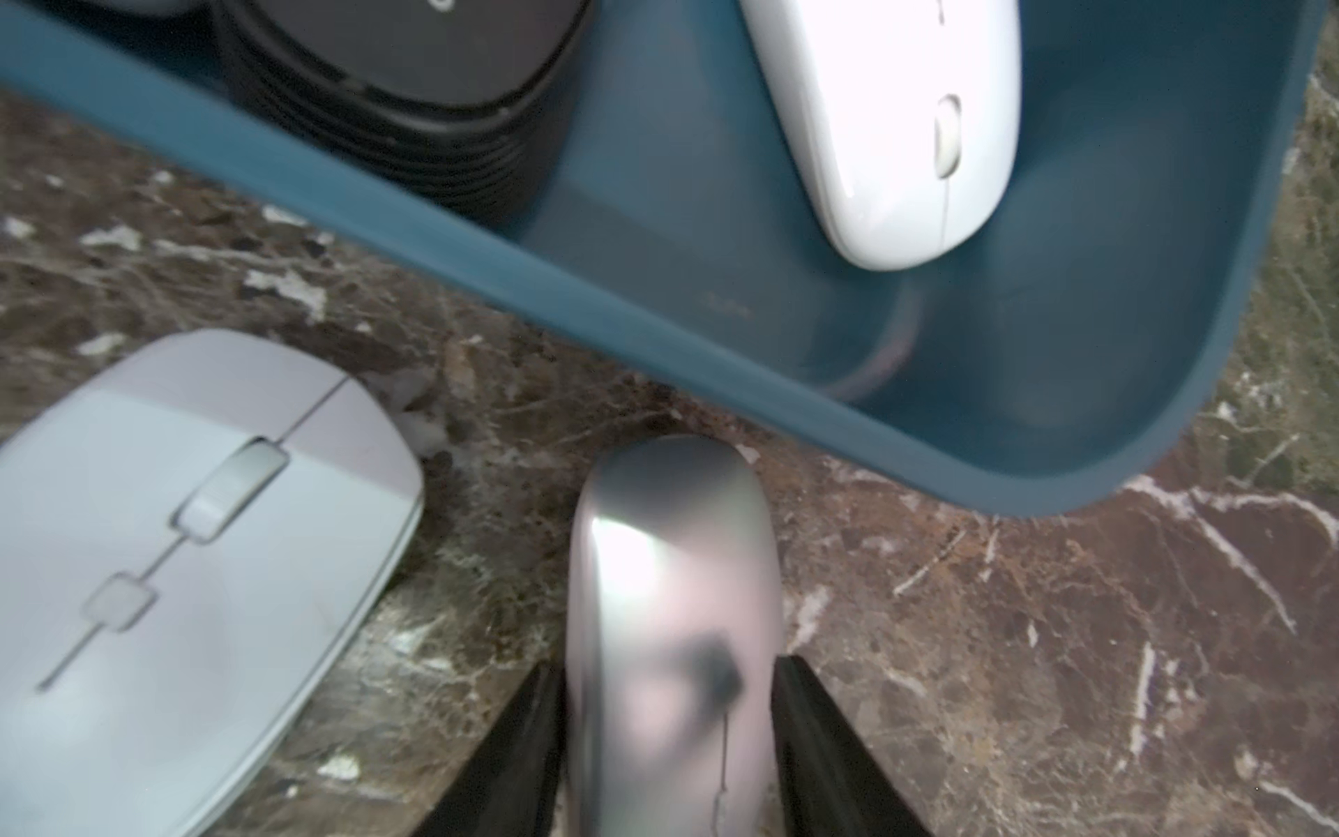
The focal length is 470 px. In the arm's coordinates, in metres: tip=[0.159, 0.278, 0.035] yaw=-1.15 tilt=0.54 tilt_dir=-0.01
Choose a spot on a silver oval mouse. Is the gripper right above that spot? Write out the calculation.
Silver oval mouse: at (676, 632)
Spot straight below the gripper: (667, 687)
Offset right in the image ≈ 0.001 m
Offset up in the image ≈ 0.010 m
Image right, in the arm's axes = (cos(yaw), sin(yaw)) = (cos(-1.15), sin(-1.15)) = (0.408, -0.913)
Image up, in the arm's axes = (-sin(yaw), cos(yaw)) = (0.913, 0.408)
Move = offset right × image right + offset up × image up = 0.001 × (0.408, -0.913) + 0.010 × (0.913, 0.408) = (0.010, 0.003) m
Goal = tip + move = (0.159, 0.278) + (0.010, 0.003) = (0.169, 0.281) m
Length of the move = √(0.010² + 0.003²) = 0.010 m
Lined up (within 0.02 m)? 0.010 < 0.02, so yes
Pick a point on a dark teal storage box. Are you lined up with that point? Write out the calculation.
Dark teal storage box: at (671, 257)
Spot straight below the gripper: (667, 687)
Offset right in the image ≈ 0.006 m
Offset up in the image ≈ 0.089 m
Image right, in the arm's axes = (cos(yaw), sin(yaw)) = (cos(-1.15), sin(-1.15)) = (0.408, -0.913)
Image up, in the arm's axes = (-sin(yaw), cos(yaw)) = (0.913, 0.408)
Move = offset right × image right + offset up × image up = 0.006 × (0.408, -0.913) + 0.089 × (0.913, 0.408) = (0.084, 0.031) m
Goal = tip + move = (0.159, 0.278) + (0.084, 0.031) = (0.243, 0.309) m
Length of the move = √(0.084² + 0.031²) = 0.090 m
Lined up (within 0.02 m)? 0.090 ≥ 0.02, so no
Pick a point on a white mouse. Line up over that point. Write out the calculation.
White mouse: at (895, 79)
Spot straight below the gripper: (667, 687)
Offset right in the image ≈ 0.050 m
Offset up in the image ≈ 0.121 m
Image right, in the arm's axes = (cos(yaw), sin(yaw)) = (cos(-1.15), sin(-1.15)) = (0.408, -0.913)
Image up, in the arm's axes = (-sin(yaw), cos(yaw)) = (0.913, 0.408)
Move = offset right × image right + offset up × image up = 0.050 × (0.408, -0.913) + 0.121 × (0.913, 0.408) = (0.131, 0.004) m
Goal = tip + move = (0.159, 0.278) + (0.131, 0.004) = (0.290, 0.282) m
Length of the move = √(0.131² + 0.004²) = 0.131 m
Lined up already (within 0.02 m)? 0.131 ≥ 0.02, so no
